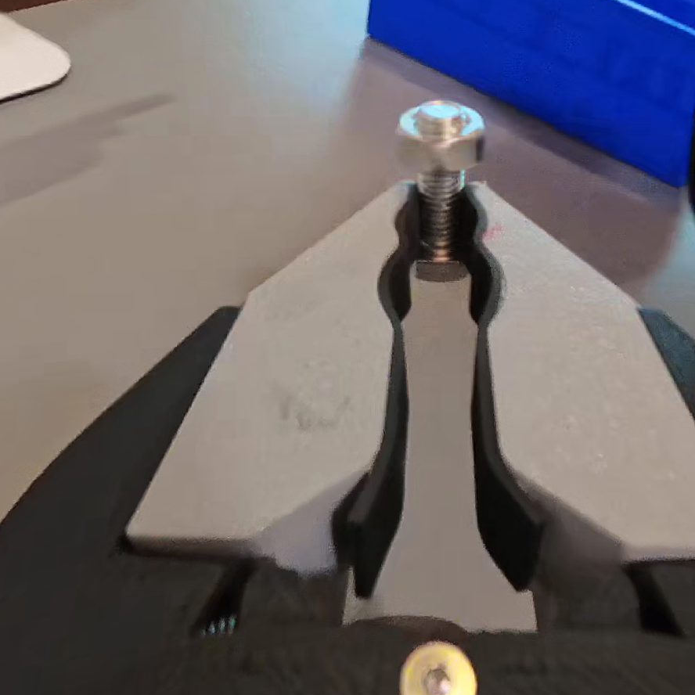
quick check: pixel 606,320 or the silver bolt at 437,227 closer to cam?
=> pixel 606,320
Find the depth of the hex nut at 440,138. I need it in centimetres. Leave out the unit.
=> 11.1
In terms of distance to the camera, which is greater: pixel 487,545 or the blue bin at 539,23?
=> blue bin at 539,23
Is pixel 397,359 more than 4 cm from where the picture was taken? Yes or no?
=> Yes.
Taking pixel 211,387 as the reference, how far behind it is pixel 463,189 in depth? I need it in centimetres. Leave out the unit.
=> 3.4
